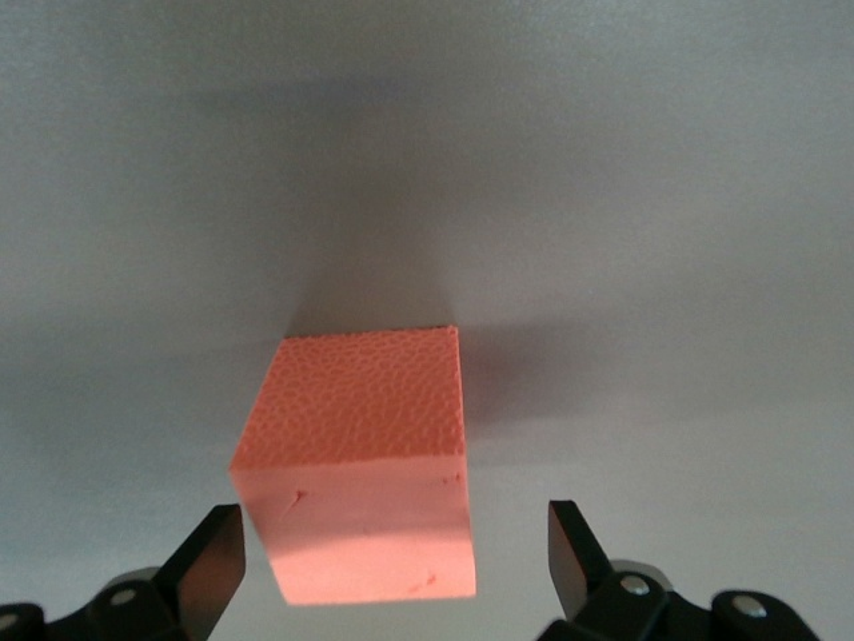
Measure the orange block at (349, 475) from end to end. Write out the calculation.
Actual span ≈ 8.4 cm
Opposite edges: (339, 334), (358, 602)
Span in the image = √((358 - 339)² + (602 - 334)²) = 269 px
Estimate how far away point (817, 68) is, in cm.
13.3
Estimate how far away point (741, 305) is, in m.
0.171
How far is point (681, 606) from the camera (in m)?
0.103
